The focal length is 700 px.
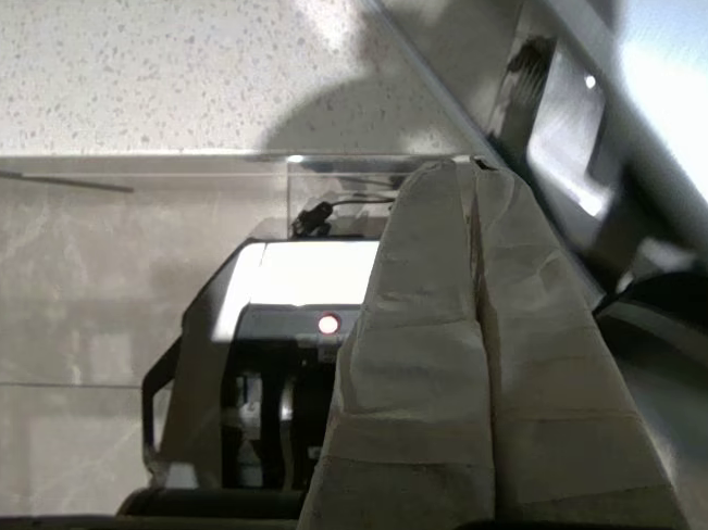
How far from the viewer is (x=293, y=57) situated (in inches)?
15.90

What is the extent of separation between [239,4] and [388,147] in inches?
4.74

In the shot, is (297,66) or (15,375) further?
(15,375)

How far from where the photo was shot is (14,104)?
426 mm

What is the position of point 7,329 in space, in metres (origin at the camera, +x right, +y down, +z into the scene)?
(-0.613, 0.113, 1.281)

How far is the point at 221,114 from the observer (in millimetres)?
411

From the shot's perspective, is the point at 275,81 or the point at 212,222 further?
the point at 212,222

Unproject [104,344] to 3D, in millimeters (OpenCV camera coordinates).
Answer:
(-439, 140, 1276)

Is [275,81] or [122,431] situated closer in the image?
[275,81]

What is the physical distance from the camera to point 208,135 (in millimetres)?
412

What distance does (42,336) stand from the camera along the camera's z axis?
127.9 centimetres

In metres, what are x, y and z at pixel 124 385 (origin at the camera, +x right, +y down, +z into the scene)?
(-0.407, 0.213, 1.287)

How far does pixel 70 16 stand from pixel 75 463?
1.062m

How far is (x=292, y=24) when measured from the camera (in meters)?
0.402

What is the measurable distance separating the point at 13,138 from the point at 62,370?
3.112 ft

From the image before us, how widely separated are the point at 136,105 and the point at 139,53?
31mm

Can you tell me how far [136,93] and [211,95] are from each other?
0.045 meters

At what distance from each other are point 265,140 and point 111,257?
930mm

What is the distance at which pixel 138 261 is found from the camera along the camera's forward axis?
4.134 ft

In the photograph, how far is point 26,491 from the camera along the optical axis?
1319 millimetres

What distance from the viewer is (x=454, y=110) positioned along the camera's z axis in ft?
1.289
